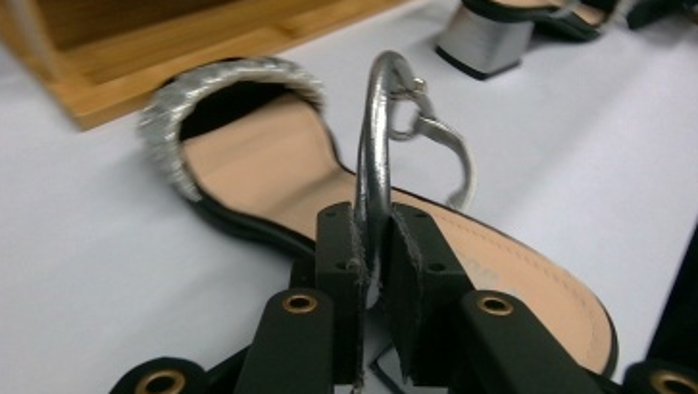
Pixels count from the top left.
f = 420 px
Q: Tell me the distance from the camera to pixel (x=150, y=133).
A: Seen from the camera, pixel (x=150, y=133) lies at a depth of 19.0 cm.
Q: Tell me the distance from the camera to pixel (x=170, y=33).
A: Seen from the camera, pixel (x=170, y=33) lies at a depth of 29.1 cm.
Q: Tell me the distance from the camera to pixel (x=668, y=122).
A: Seen from the camera, pixel (x=668, y=122) lies at a depth of 30.6 cm.
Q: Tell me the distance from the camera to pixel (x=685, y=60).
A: Seen from the camera, pixel (x=685, y=60) lies at a depth of 37.7 cm.
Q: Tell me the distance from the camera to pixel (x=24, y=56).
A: Seen from the camera, pixel (x=24, y=56) lies at a depth of 24.5 cm.
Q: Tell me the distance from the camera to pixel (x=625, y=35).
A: Seen from the camera, pixel (x=625, y=35) lies at a depth of 39.6 cm.
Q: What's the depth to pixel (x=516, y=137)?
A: As far as I can tell, pixel (x=516, y=137) is 27.1 cm from the camera.
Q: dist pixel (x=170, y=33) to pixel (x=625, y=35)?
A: The segment joining pixel (x=170, y=33) and pixel (x=625, y=35) has a length of 39.6 cm.
